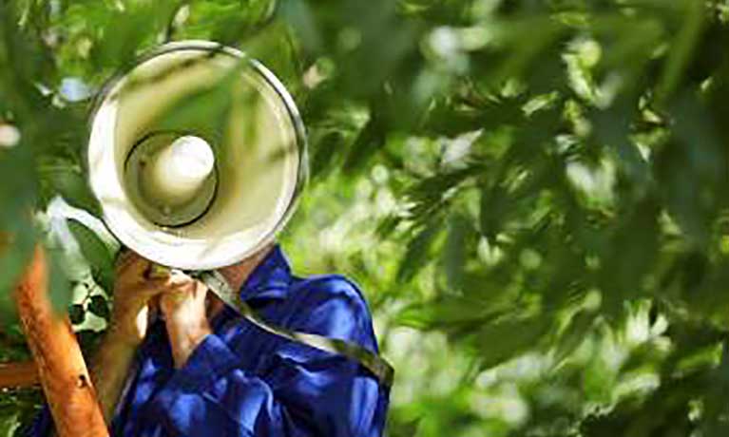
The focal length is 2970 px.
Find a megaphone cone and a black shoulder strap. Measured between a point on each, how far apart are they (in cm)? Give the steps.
Megaphone cone: at (196, 156), depth ≈ 323.7 cm
Black shoulder strap: at (299, 337), depth ≈ 330.9 cm
Difference in the image plane ≈ 23.0 cm
Depth difference = 330.9 − 323.7 = 7.2 cm
Straight-line distance = √(difference in the image plane² + depth difference²) = √(23.0² + 7.2²) = 24.1 cm
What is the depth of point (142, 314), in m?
3.32
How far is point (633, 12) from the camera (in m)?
2.17
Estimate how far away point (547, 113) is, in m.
2.33
